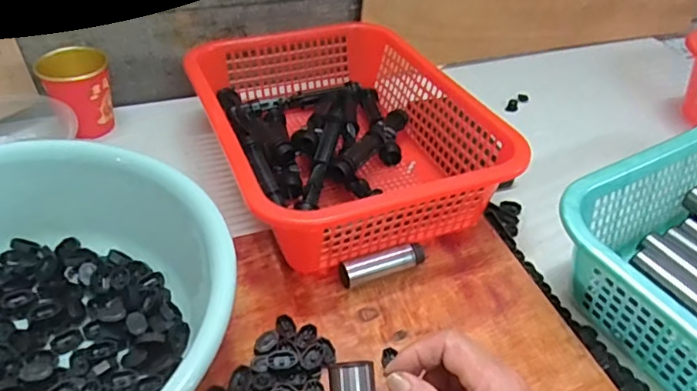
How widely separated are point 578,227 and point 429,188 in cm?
11.8

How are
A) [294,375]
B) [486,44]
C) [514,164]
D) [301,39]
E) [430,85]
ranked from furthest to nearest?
[486,44]
[301,39]
[430,85]
[514,164]
[294,375]

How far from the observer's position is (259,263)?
0.492 m

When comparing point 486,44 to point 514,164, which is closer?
point 514,164

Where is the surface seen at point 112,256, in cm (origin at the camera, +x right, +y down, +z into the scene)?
(-19.7, 5.1, 46.5)

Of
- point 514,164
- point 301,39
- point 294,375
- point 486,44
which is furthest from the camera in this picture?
point 486,44

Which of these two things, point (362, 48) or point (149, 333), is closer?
point (149, 333)

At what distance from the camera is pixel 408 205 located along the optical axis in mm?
463

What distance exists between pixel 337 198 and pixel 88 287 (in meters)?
0.237

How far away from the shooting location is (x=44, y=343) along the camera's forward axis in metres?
0.410

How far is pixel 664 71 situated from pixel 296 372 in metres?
0.775

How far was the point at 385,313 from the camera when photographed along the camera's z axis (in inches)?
18.11

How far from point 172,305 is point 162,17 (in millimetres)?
362

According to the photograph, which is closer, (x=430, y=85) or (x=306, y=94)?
(x=430, y=85)

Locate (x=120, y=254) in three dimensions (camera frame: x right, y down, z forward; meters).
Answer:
(-0.192, 0.050, 0.469)

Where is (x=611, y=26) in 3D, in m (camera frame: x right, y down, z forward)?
(0.412, -0.264, 0.871)

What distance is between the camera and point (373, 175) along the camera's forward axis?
59.6cm

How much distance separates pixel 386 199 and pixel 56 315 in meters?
0.271

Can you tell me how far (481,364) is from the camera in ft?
1.082

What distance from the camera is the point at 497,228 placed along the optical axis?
21.70 inches

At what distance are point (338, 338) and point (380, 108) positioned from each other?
0.329 metres

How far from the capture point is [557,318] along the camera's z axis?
1.533 ft

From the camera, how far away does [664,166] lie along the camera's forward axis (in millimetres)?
514
